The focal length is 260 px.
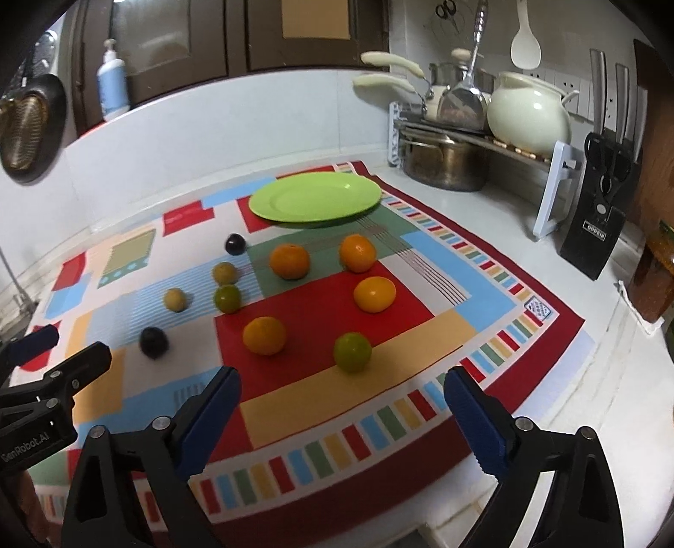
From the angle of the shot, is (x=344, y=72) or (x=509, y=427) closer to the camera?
(x=509, y=427)

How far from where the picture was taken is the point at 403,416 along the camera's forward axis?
159mm

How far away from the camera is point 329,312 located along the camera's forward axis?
0.24 m

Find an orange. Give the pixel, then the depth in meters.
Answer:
(264, 334), 0.191 meters

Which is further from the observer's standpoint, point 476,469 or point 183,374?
point 183,374

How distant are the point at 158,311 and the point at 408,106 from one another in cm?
63.2

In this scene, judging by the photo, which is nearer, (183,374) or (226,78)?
(183,374)

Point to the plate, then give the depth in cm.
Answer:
(315, 195), 45.6 cm

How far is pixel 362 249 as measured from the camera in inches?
10.42

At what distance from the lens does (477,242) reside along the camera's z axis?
33.2cm

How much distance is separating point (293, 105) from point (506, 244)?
1.546 feet

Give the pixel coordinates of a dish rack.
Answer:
(475,138)

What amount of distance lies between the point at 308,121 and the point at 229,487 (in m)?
0.59

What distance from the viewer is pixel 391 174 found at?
0.57 m

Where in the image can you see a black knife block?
[595,228]

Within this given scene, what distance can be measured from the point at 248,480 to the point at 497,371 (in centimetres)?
20.5

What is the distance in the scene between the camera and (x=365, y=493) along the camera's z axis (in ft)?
0.39

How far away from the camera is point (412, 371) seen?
0.615 ft

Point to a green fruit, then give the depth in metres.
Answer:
[352, 352], 0.181 metres

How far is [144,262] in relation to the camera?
334 millimetres

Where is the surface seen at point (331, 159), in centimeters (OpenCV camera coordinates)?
(-1.4, -25.5, 55.0)

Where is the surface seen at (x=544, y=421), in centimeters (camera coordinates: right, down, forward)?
(16.3, 11.2, 13.3)
